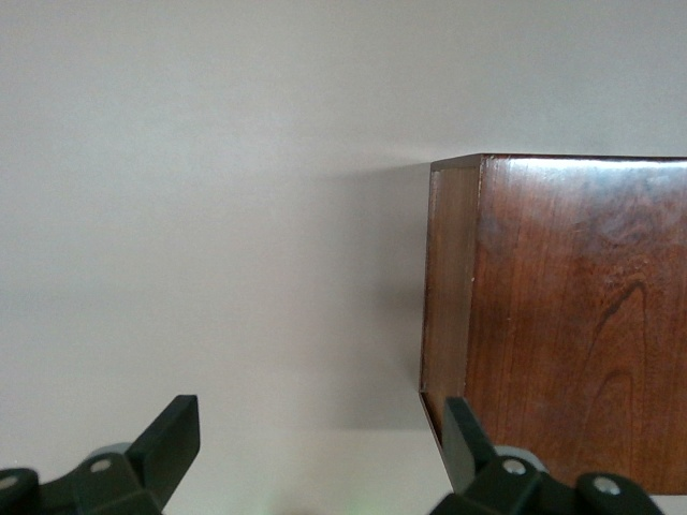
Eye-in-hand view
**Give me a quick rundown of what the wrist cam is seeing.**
A glossy reddish-brown wooden box or cabinet sits on the right against a plain pale wall, casting a soft shadow to its left. Two black gripper fingers with metal screws poke in from the bottom edge.

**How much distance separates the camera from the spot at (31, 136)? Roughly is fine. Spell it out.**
Fifty-six centimetres

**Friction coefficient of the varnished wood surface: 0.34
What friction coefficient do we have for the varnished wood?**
The varnished wood's friction coefficient is 0.34.

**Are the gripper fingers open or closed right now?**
Open, well apart

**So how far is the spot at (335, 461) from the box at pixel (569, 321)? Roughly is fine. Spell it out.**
Forty-four centimetres

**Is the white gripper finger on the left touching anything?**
The finger is black, not white; nothing visible touching its tip.

